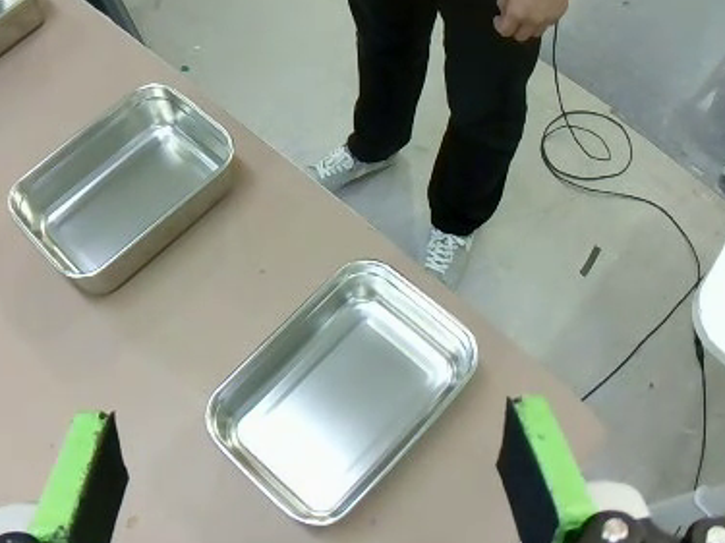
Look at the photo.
Question: Camera distance of the surface at 176,412, in cm?
Answer: 53 centimeters

Question: Measure how much further back the surface at 412,68 is relative to the surface at 231,387. Measure in cm.
Answer: 86 centimeters

Question: So how far away from us is the surface at 637,236 in this picture, in cm?
Answer: 167 centimeters

Question: Depth estimate for the surface at 637,457, please. Measure in cm.
Answer: 143 centimeters

